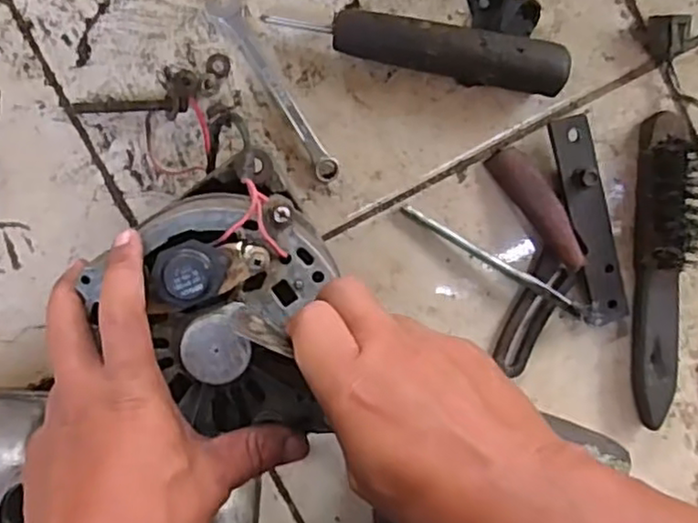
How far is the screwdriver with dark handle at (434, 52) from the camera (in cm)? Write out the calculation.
Edges: (263, 21), (570, 73)
Real span: about 22.0 cm
Span in the image = sqrt((570 - 263)^2 + (73 - 21)^2) = 311 px
Focal length: about 660 px
Depth = focal length * real span / span in the image = 660 * 22.0 / 311 = 46.7 cm
